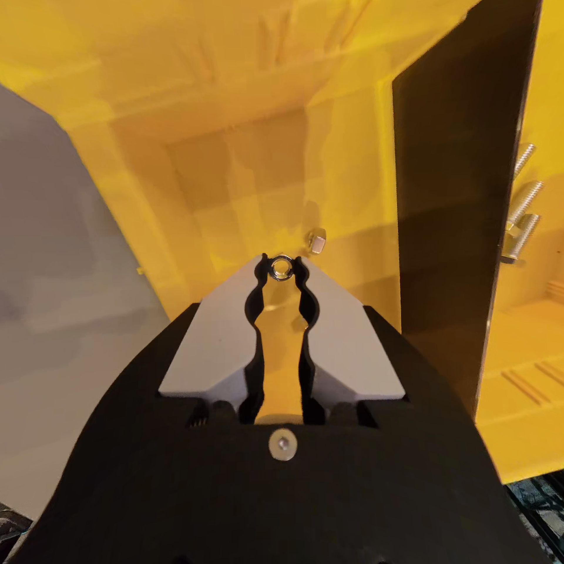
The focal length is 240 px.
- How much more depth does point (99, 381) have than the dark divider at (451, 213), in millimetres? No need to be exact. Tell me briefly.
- 83mm.
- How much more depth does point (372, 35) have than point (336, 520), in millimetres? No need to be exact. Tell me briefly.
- 41mm.
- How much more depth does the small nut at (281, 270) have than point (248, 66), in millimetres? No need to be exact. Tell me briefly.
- 74mm.
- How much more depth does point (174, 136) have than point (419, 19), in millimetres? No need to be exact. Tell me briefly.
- 43mm.
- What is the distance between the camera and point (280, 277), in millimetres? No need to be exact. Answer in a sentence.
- Point (280, 277) sits about 143mm away.
